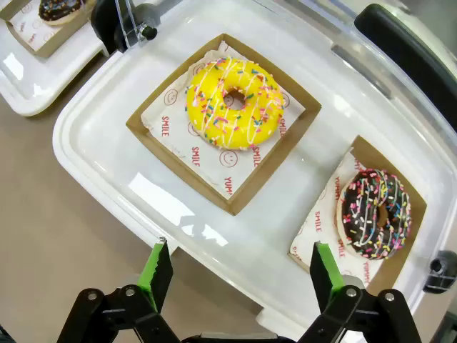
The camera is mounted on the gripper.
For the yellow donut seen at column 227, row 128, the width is 0.090 m.
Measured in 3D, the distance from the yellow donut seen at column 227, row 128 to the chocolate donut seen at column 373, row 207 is 0.158 m.
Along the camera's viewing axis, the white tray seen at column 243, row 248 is 0.240 m out.
